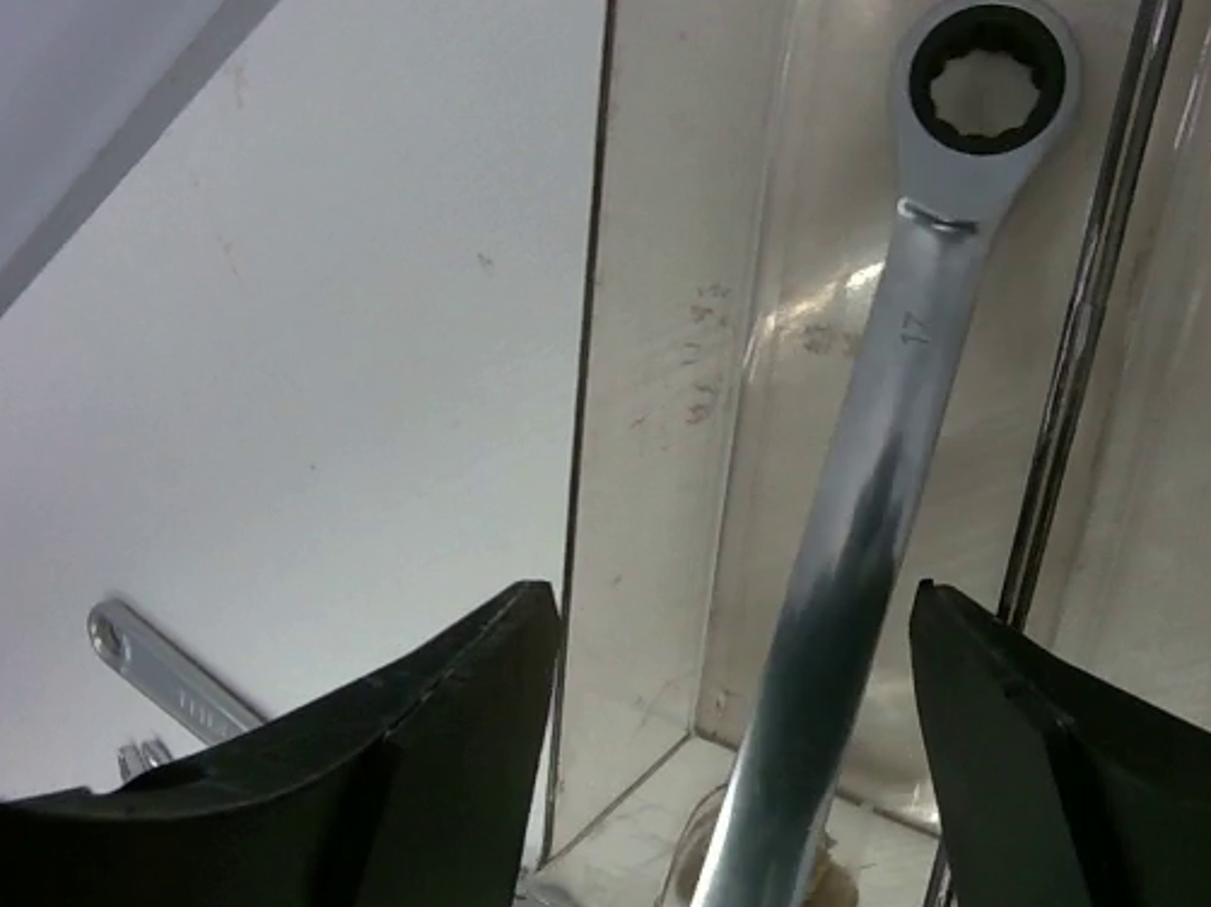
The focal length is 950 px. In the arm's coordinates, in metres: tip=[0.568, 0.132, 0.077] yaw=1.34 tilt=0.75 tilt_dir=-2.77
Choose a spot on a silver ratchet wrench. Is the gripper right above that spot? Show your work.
Silver ratchet wrench: pixel (872, 452)
Spot straight below the gripper: (794, 557)
Offset right in the image ≈ 0.011 m
Offset up in the image ≈ 0.019 m
Image right, in the arm's axes = (cos(yaw), sin(yaw)) = (cos(1.34), sin(1.34)) = (0.229, 0.973)
Image up, in the arm's axes = (-sin(yaw), cos(yaw)) = (-0.973, 0.229)
Move = offset right × image right + offset up × image up = 0.011 × (0.229, 0.973) + 0.019 × (-0.973, 0.229) = (-0.016, 0.015) m
Goal = tip + move = (0.568, 0.132) + (-0.016, 0.015) = (0.552, 0.147) m
Distance to move = √((-0.016)² + 0.015²) = 0.022 m
Lined up (within 0.02 m)? 0.022 ≥ 0.02, so no
